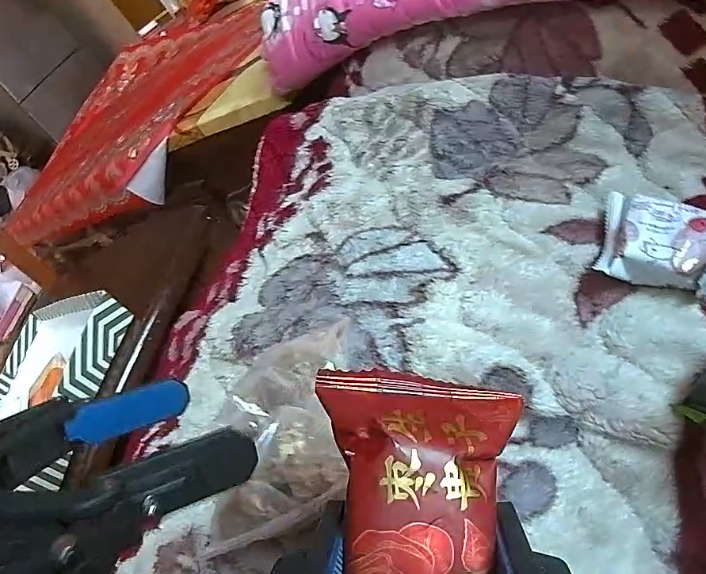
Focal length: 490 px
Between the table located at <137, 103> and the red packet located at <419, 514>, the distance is 127.9 cm.
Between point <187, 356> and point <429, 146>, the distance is 23.2 cm.
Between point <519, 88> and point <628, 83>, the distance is 7.8 cm.
